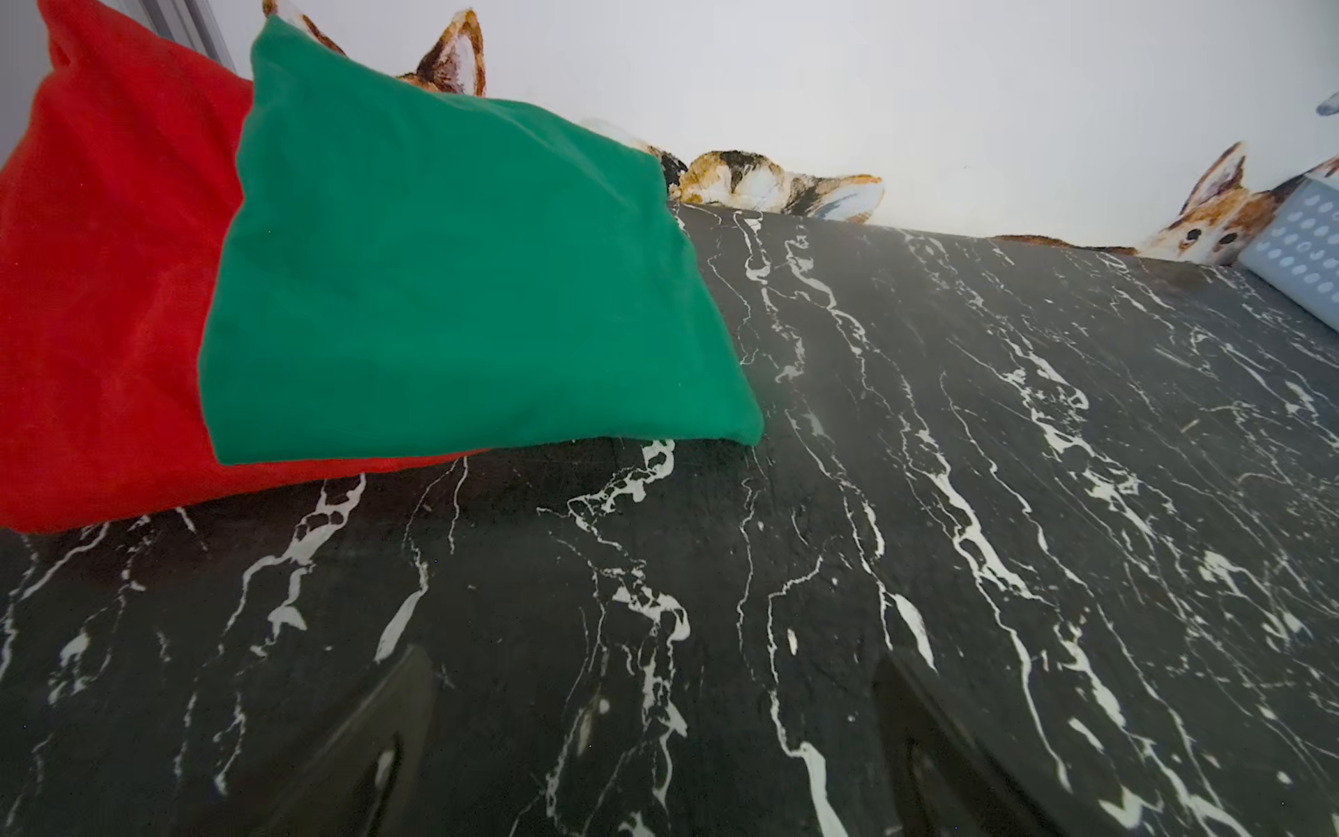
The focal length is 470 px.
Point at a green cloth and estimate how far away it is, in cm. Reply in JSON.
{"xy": [462, 294], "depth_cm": 18.9}
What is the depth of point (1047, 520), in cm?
23.1
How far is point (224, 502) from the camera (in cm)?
17.7
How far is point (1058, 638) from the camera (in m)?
0.192
